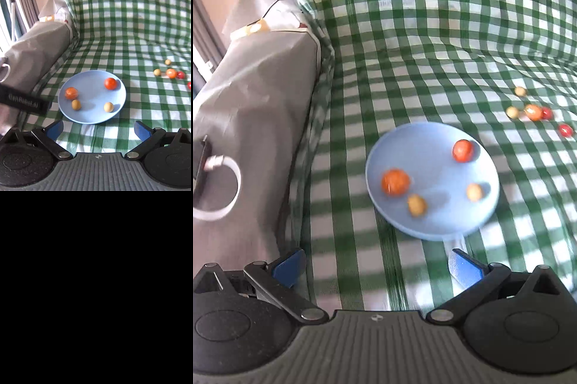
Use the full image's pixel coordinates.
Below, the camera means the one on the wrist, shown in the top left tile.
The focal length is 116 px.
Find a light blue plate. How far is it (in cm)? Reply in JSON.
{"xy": [94, 118], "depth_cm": 29.8}
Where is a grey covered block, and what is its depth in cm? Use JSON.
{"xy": [38, 49], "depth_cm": 36.5}
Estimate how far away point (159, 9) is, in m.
0.41
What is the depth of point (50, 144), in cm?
6.7
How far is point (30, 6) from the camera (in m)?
0.64
